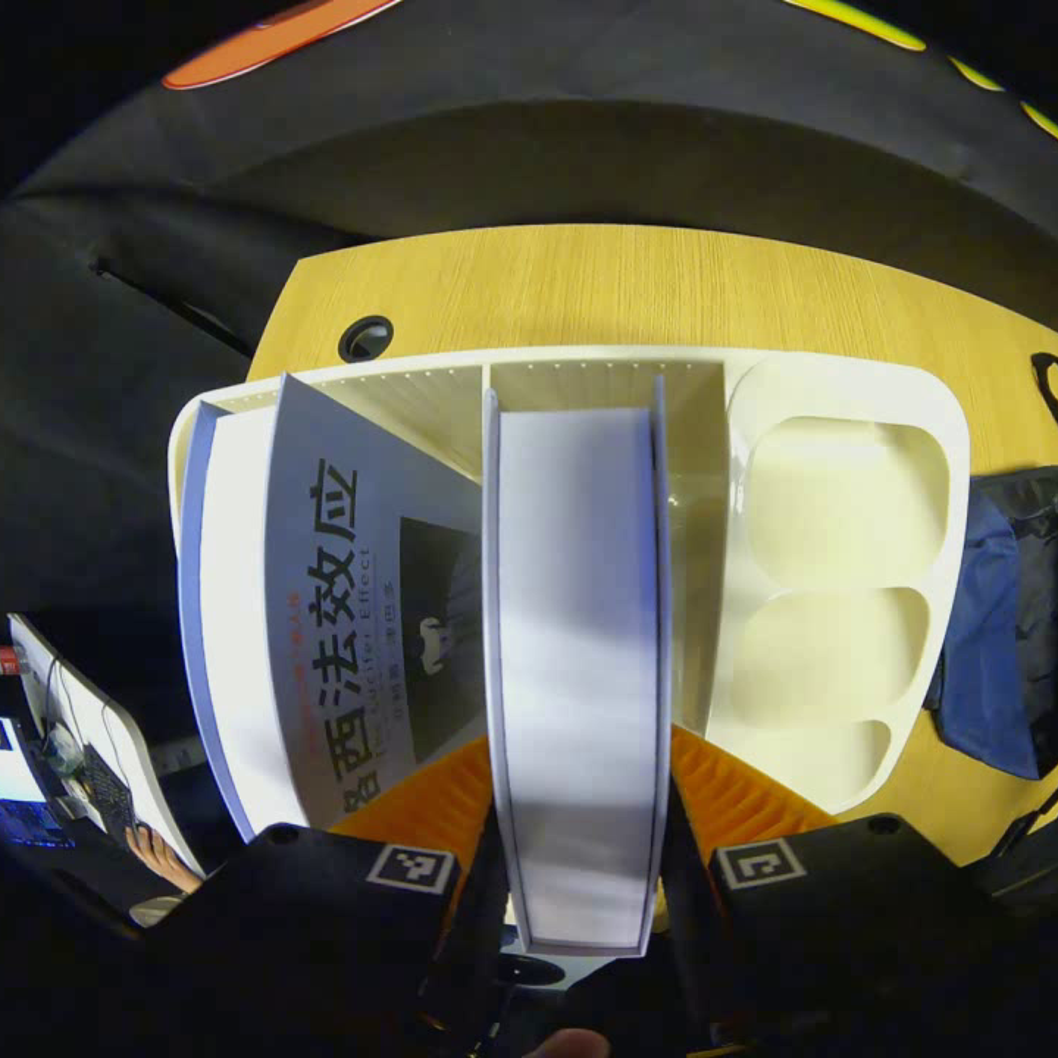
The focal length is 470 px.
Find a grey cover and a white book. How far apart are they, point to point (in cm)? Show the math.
Grey cover: at (343, 617), depth ≈ 11.4 cm
White book: at (578, 617), depth ≈ 9.8 cm
Difference across the image ≈ 6.6 cm
Depth difference = 11.4 − 9.8 = 1.6 cm
Total distance = √(difference across the image² + depth difference²) = √(6.6² + 1.6²) = 6.8 cm
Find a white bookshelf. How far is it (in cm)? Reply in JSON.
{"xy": [844, 485], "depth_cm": 13.8}
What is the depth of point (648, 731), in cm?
9.5
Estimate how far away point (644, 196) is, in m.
0.309
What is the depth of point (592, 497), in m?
0.100
